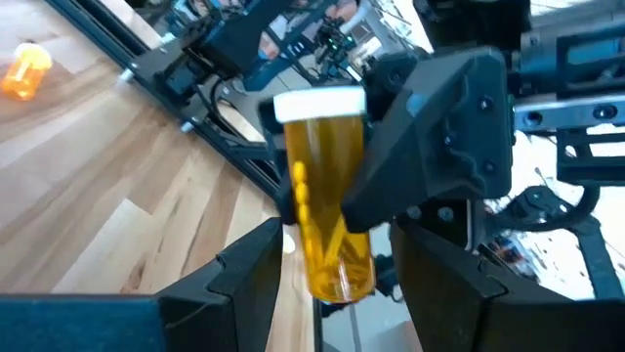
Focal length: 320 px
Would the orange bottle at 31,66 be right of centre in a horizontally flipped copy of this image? Yes.
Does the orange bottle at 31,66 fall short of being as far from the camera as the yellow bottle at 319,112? No.
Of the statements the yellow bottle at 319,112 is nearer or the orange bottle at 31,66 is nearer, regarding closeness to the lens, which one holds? The yellow bottle is nearer.
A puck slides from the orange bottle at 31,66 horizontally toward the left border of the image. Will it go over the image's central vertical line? No.
